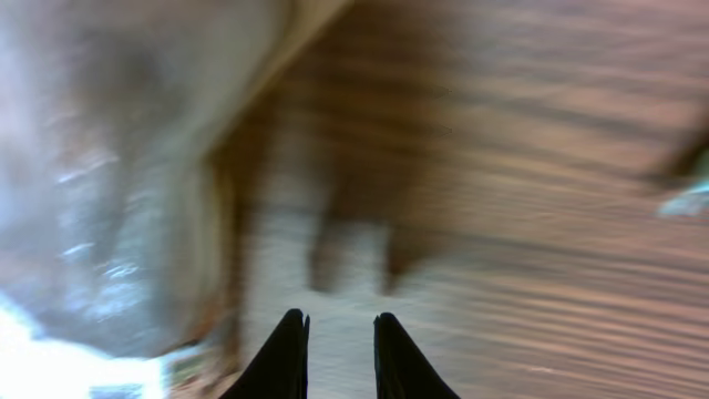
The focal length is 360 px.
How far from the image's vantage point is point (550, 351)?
0.365ft

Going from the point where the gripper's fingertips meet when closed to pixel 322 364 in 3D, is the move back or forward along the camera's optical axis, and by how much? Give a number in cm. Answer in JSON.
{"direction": "forward", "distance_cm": 2.7}

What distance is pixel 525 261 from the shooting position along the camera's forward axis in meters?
0.099

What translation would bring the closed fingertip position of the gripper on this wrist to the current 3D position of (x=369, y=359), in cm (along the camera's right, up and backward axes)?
(0.6, -1.9, -2.4)

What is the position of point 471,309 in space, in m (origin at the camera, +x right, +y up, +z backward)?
(0.036, -0.034, -0.107)

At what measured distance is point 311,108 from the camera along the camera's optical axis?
0.088 m

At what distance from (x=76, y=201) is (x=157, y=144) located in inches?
1.24

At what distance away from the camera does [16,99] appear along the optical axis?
0.091 m

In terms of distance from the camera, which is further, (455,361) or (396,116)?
(455,361)

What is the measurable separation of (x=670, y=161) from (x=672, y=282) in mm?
36

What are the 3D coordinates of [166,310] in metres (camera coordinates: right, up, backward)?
(-0.059, -0.036, -0.113)

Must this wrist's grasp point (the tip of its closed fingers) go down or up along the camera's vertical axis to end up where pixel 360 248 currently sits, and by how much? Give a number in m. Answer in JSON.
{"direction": "up", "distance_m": 0.020}

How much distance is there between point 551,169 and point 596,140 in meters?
0.012

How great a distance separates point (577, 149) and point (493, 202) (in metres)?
0.023

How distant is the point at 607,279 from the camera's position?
0.099 meters

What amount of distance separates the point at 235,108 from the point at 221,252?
0.143 feet

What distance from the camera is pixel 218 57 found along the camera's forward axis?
0.277 feet

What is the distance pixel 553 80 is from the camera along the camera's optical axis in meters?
0.080

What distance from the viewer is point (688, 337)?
10.5 centimetres

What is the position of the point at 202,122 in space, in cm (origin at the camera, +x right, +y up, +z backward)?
(-3.8, 1.9, -9.1)

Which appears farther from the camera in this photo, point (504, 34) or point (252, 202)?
point (252, 202)

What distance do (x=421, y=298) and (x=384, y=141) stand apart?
4.9cm

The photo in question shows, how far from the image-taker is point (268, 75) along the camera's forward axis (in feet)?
0.280

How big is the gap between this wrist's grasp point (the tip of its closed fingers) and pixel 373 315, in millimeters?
18
